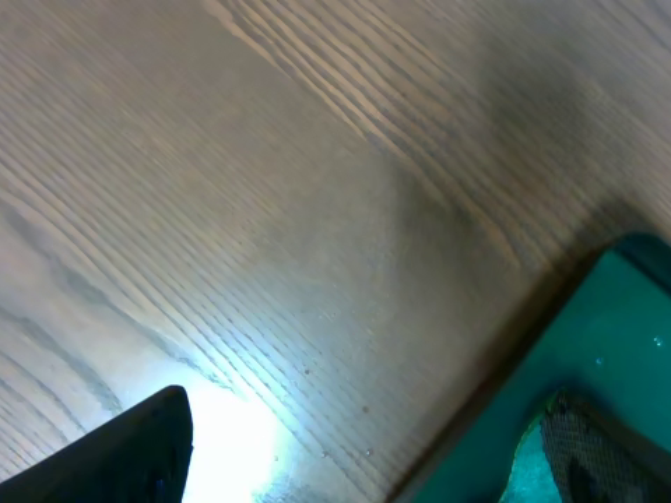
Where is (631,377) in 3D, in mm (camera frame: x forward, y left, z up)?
(287, -197, -84)

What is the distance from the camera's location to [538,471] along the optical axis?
26.5 centimetres

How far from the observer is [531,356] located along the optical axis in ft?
0.936

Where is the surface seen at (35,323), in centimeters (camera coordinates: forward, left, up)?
(30.4, 19.2, -4.6)

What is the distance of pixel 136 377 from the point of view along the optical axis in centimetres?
29.9

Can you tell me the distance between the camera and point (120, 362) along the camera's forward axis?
0.986ft

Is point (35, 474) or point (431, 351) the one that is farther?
point (431, 351)

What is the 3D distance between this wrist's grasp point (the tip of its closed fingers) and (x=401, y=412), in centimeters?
21.4

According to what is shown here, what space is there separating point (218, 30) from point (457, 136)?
0.182 m

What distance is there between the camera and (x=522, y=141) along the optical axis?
0.308 meters

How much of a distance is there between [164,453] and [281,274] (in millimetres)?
218

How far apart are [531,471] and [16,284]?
34.7 centimetres

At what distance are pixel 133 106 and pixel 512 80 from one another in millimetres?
263

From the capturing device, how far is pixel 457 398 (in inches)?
11.54

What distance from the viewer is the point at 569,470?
8.3 cm

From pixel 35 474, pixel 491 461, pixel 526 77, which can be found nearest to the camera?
pixel 35 474

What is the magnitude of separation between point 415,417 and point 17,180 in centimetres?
30.5

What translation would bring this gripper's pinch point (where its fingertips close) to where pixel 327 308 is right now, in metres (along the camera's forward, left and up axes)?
(0.206, 0.011, -0.003)

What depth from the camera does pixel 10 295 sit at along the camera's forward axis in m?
0.306

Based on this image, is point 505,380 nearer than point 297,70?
Yes

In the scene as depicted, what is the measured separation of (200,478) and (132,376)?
0.078 meters

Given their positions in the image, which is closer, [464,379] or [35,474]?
[35,474]

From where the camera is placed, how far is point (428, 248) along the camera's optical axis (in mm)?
303

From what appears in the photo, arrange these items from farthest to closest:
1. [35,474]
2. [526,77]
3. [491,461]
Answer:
1. [526,77]
2. [491,461]
3. [35,474]

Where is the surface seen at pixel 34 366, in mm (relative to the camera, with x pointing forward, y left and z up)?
(302, 191, -74)

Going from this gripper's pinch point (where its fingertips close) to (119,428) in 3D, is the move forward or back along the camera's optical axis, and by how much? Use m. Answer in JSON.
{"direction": "back", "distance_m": 0.020}

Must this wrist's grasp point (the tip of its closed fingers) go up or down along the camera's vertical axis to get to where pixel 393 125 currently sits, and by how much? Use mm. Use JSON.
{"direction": "up", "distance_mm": 121}
